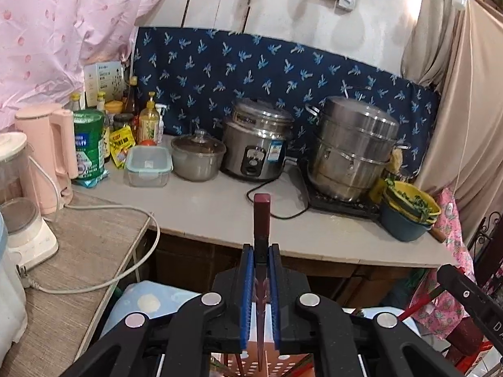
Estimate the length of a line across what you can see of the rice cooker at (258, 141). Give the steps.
Actual span ≈ 22.8 cm
Endpoints: (223, 134), (286, 148)
Span in the image = √((286 − 223)² + (148 − 134)²) = 65 px
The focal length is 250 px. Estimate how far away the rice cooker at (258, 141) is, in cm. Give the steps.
Distance = focal length × actual span / span in the image = 250 × 22.8 / 65 = 87.7 cm
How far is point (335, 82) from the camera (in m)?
0.975
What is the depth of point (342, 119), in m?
0.725
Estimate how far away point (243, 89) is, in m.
1.002
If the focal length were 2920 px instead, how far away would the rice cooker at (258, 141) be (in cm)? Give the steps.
Distance = focal length × actual span / span in the image = 2920 × 22.8 / 65 = 1024.2 cm
